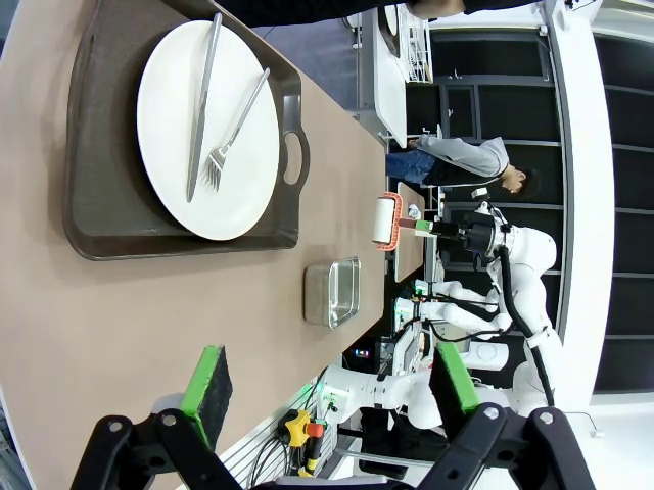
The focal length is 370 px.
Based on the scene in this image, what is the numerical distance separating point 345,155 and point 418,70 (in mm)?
1415

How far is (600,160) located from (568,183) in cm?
52.8

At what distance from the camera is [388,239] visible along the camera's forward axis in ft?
2.751

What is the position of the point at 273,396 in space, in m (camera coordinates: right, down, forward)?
(-0.084, 0.237, 0.567)

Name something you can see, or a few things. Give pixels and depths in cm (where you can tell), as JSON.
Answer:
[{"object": "white plate", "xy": [209, 127], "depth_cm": 39.0}, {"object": "small steel pan", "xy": [332, 291]}]

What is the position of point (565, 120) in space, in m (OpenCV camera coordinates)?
(2.971, -1.610, 3.712)

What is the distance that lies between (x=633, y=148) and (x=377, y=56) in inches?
171.52

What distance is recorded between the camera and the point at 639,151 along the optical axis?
11.057 ft

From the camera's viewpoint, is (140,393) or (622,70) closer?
(140,393)

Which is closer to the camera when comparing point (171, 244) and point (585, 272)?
point (171, 244)

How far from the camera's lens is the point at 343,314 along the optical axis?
2.522 ft

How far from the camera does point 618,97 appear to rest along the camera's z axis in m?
3.350

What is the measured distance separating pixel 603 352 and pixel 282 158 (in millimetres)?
5333

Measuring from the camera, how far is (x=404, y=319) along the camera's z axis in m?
2.265

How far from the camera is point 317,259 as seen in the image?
719mm

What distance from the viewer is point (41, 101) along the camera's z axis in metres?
0.210

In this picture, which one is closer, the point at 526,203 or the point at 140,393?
the point at 140,393

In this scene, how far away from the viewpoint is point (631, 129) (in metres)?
3.362
